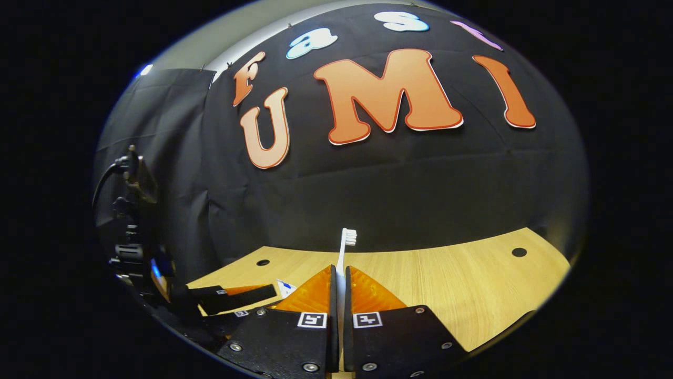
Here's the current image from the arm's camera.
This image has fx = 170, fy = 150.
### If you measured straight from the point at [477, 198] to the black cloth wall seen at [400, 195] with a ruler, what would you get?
approx. 8.5 inches

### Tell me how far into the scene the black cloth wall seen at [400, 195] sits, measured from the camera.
approx. 16.3 inches

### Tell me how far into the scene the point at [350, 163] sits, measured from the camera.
approx. 17.5 inches

